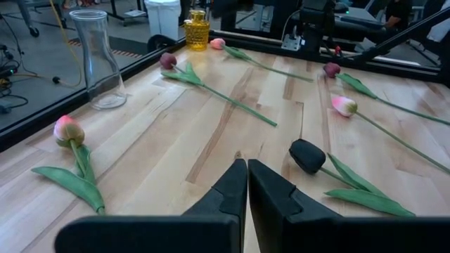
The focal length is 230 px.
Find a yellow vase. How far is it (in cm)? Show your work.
Pixel: (195, 24)
Opposite edges: (185, 30), (209, 30)
Apparent size = 209 − 185 = 24 px
Real size ≈ 6.7 cm
Depth = focal length × real size ÷ apparent size = 230 × 6.7 ÷ 24 = 64.2 cm
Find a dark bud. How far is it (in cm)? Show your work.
Pixel: (306, 154)
Opposite edges: (294, 142), (320, 168)
Apparent size = √((320 − 294)² + (168 − 142)²) = 37 px
Real size ≈ 4.4 cm
Depth = focal length × real size ÷ apparent size = 230 × 4.4 ÷ 37 = 27.4 cm
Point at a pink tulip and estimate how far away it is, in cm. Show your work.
Pixel: (344, 105)
Opposite edges: (331, 100), (356, 112)
Apparent size = √((356 − 331)² + (112 − 100)²) = 28 px
Real size ≈ 4.8 cm
Depth = focal length × real size ÷ apparent size = 230 × 4.8 ÷ 28 = 39.4 cm
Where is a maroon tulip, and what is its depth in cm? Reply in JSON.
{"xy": [167, 60], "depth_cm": 51.3}
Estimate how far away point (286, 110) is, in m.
0.42
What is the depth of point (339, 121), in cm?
40.8
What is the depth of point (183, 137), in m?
0.34
